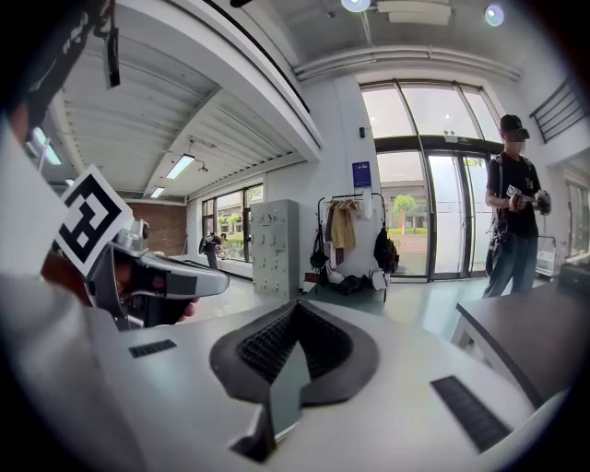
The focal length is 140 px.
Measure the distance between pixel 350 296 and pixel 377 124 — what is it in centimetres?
332.7

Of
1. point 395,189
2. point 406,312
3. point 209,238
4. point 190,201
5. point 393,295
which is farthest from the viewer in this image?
point 190,201

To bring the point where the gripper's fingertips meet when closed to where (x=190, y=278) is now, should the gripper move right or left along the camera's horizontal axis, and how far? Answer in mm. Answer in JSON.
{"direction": "left", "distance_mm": 101}

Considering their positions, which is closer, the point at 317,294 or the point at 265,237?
the point at 317,294

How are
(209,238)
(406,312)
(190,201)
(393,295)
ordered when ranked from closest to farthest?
(406,312), (393,295), (209,238), (190,201)

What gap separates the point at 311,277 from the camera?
268.2 cm

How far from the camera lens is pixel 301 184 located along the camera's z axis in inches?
110.15

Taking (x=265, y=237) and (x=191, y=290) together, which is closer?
(x=191, y=290)

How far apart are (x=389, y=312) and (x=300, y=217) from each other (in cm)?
220.2

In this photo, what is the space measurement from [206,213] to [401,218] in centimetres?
644.7

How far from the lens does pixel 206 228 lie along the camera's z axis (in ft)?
16.907

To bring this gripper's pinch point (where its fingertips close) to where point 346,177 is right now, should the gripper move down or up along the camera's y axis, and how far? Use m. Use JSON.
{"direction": "up", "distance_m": 1.033}

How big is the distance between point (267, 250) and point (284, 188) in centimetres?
138.8

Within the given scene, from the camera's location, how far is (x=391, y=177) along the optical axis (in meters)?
2.254

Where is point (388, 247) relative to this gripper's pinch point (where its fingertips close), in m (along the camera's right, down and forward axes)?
(1.290, 0.177, 1.652)

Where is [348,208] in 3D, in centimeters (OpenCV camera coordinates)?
(84.2, -37.4, 223.3)

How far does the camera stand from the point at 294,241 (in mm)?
2636

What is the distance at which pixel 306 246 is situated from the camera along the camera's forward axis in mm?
2750

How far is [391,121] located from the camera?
6.961 feet

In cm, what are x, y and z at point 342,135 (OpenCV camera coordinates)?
(88.4, -189.0, 235.9)

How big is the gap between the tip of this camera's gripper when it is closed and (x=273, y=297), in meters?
2.850

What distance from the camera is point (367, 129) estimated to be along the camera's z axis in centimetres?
214.0

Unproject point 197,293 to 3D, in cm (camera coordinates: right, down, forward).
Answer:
(-10.4, 6.5, 12.1)

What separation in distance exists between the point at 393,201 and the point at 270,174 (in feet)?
8.880

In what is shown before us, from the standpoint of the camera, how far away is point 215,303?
230.3 cm

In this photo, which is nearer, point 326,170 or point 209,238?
point 326,170

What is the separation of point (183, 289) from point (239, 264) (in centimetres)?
415.7
